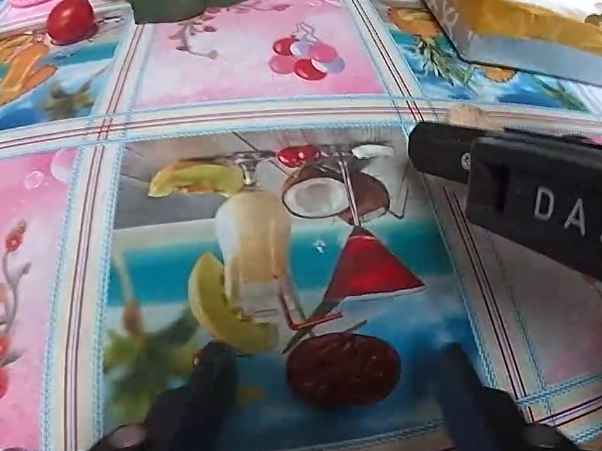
the dark round fruit at [335, 368] measured length ... 3.6 cm
